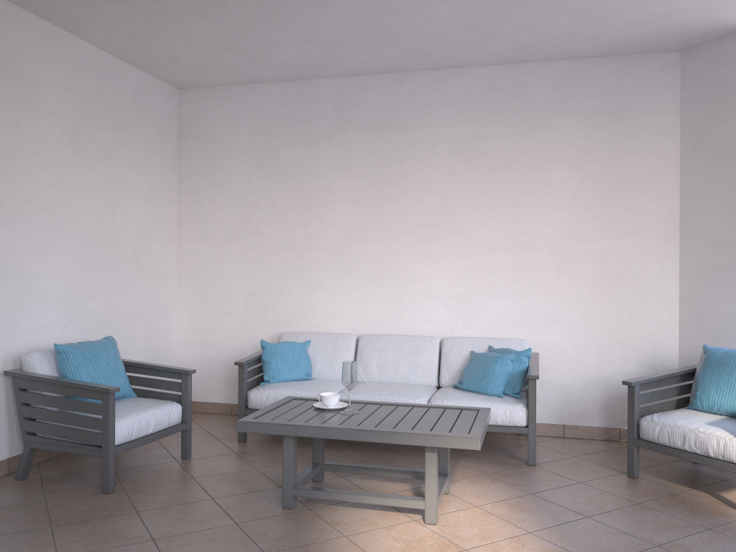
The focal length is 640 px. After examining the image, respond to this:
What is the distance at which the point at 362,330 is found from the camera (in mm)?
5300

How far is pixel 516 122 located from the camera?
16.3 ft

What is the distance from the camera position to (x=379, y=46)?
15.2ft

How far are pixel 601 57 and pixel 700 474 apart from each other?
3034 mm

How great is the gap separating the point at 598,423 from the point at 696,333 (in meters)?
0.97

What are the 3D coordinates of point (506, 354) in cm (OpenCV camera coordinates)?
(98, 56, 449)

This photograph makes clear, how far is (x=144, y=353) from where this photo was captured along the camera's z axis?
5270 millimetres

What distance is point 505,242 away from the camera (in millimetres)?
5003

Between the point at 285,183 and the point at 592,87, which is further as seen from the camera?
the point at 285,183

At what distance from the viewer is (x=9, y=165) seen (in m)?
3.92

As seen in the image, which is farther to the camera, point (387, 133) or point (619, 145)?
point (387, 133)

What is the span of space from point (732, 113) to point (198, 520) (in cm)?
423

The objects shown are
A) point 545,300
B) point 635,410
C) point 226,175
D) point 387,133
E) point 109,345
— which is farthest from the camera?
point 226,175

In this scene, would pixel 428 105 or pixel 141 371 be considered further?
pixel 428 105

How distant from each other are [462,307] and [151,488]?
2.64 metres

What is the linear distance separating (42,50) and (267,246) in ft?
7.26

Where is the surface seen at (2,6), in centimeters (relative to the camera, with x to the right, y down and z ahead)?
(-221, -163, 385)

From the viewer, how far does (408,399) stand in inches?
173

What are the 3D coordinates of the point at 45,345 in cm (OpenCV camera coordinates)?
(-213, 46, 421)

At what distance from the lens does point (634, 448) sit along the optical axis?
3903mm

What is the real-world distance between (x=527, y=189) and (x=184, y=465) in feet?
10.5

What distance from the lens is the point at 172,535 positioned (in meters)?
3.02

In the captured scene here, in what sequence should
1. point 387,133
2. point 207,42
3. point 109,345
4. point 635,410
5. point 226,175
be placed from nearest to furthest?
point 635,410
point 109,345
point 207,42
point 387,133
point 226,175
